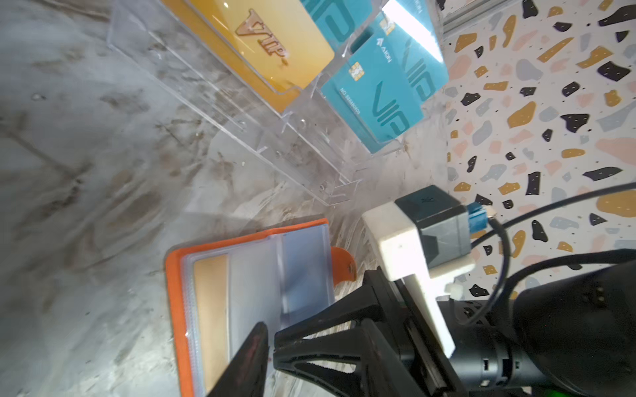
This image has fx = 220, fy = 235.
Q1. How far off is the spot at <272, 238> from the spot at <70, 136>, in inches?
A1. 5 in

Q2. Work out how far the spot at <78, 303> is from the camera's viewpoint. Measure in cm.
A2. 11 cm

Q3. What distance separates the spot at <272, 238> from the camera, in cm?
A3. 19 cm

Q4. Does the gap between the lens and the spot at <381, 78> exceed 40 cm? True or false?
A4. False

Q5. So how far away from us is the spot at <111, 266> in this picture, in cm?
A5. 12 cm

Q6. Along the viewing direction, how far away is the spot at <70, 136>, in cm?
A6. 11 cm

